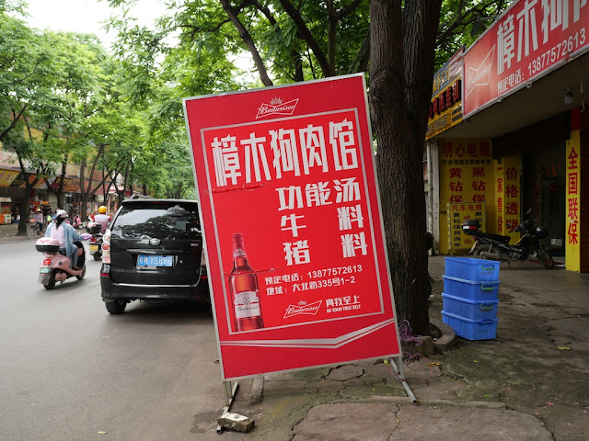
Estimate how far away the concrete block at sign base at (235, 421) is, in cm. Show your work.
Opposite edges: (217, 419), (254, 424)
Actual size: about 25.6 cm
Size in the image = sqrt((254 - 217)^2 + (424 - 419)^2) = 37 px
Focal length: about 480 px
Distance from the camera = focal length * actual size / size in the image = 480 * 25.6 / 37 = 332.1 cm
